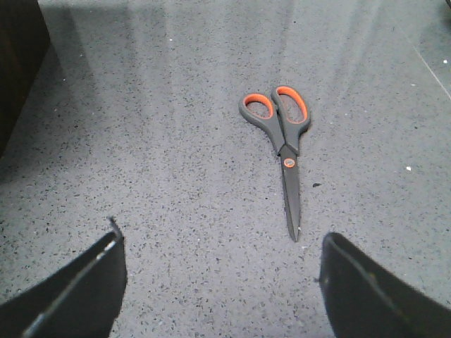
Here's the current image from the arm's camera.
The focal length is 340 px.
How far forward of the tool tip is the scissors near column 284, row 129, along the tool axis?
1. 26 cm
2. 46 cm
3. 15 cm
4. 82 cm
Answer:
1. 26 cm
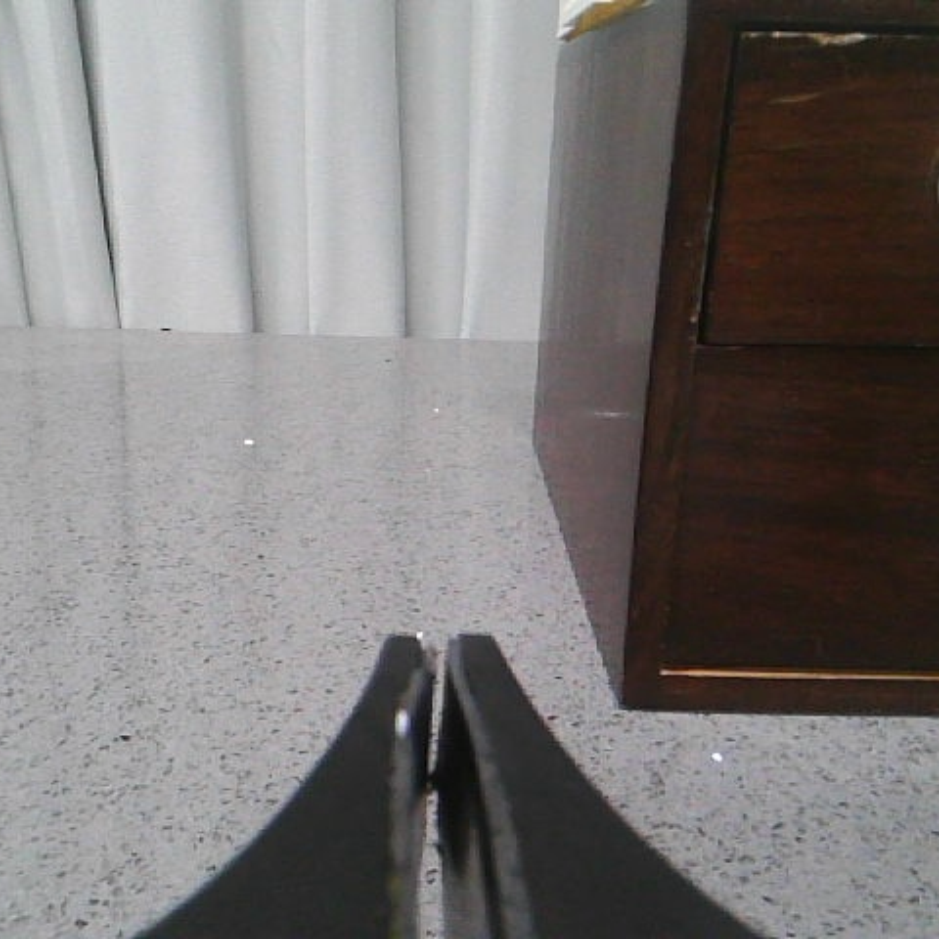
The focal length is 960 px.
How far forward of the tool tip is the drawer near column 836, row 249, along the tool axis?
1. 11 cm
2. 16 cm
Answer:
2. 16 cm
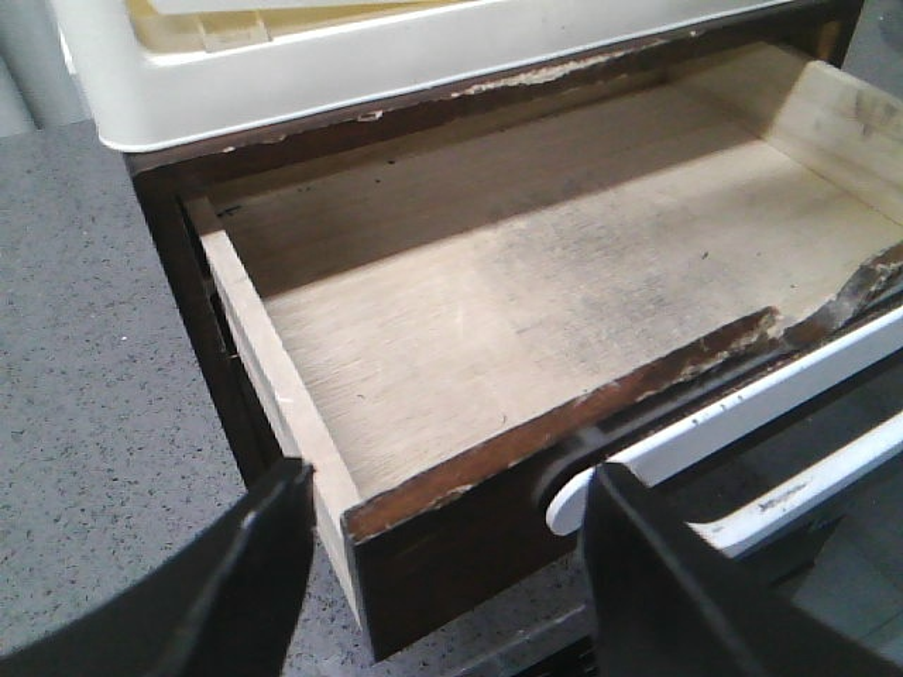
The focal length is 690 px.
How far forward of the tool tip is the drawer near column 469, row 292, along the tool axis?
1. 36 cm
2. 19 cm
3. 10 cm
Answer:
2. 19 cm
